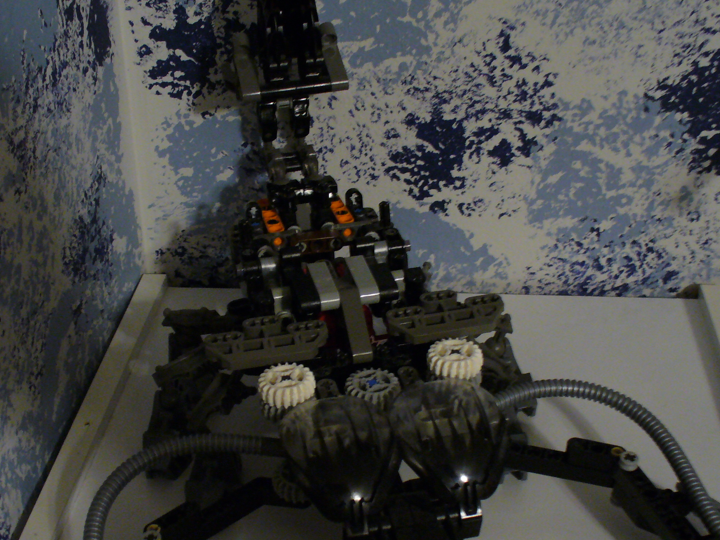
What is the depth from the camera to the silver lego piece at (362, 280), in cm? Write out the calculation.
Opposite edges: (354, 256), (373, 303)
Actual span parallel to the image plane: about 2.1 cm
Apparent span = sqrt((373 - 354)^2 + (303 - 256)^2) = 51 px
Focal length: about 1100 px
Depth = focal length * actual span / apparent span = 1100 * 2.1 / 51 = 45.3 cm
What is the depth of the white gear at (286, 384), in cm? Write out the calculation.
Opposite edges: (257, 387), (315, 387)
Actual span parallel to the image plane: about 2.2 cm
Apparent span = 315 - 257 = 58 px
Depth = focal length * actual span / apparent span = 1100 * 2.2 / 58 = 41.7 cm
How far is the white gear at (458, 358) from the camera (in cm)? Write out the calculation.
Opposite edges: (426, 360), (483, 360)
Actual span parallel to the image plane: about 2.2 cm
Apparent span = 483 - 426 = 57 px
Depth = focal length * actual span / apparent span = 1100 * 2.2 / 57 = 42.5 cm
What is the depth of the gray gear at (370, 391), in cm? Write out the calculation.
Opposite edges: (350, 375), (397, 396)
Actual span parallel to the image plane: about 2.0 cm
Apparent span = sqrt((397 - 350)^2 + (396 - 375)^2) = 51 px
Depth = focal length * actual span / apparent span = 1100 * 2.0 / 51 = 43.1 cm
